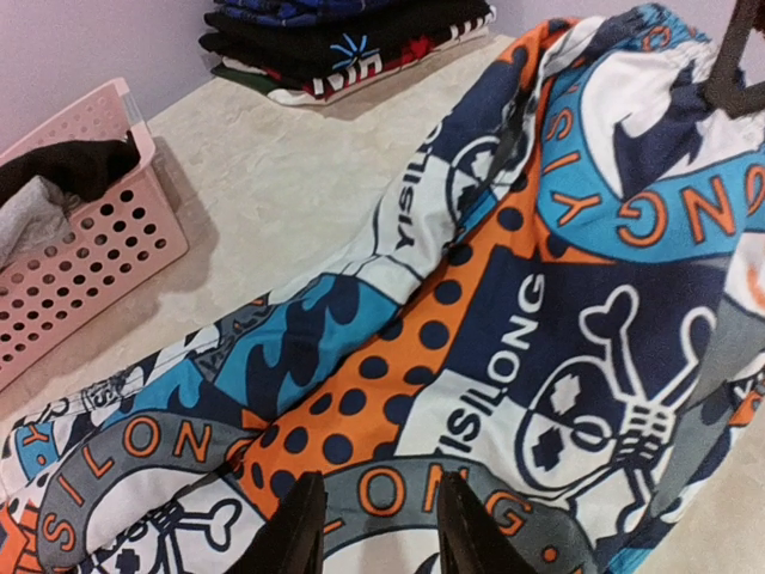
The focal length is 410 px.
Where would you grab the patterned garment at <601, 254>, its right or left side, to pull it out toward the nearest side edge of the image? right
Turning the picture 90 degrees anticlockwise into portrait, which half would hold the pink basket at <126, 238>, the bottom or top? bottom
